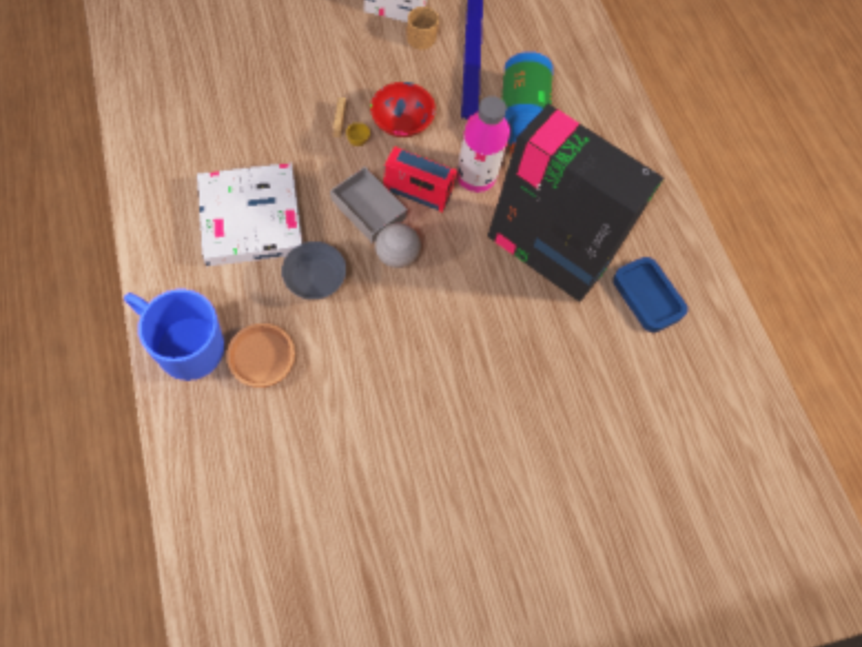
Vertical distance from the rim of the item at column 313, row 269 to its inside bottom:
2.5 cm
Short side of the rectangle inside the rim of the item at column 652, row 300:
4.1 cm
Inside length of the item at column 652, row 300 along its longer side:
7.1 cm
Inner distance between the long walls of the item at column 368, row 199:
5.2 cm
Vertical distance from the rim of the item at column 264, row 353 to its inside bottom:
1.3 cm
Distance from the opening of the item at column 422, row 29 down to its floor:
3.7 cm
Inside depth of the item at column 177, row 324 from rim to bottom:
6.8 cm
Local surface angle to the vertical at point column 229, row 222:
90 degrees
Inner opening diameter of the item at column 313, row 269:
7.3 cm
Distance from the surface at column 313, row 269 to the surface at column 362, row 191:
12.6 cm
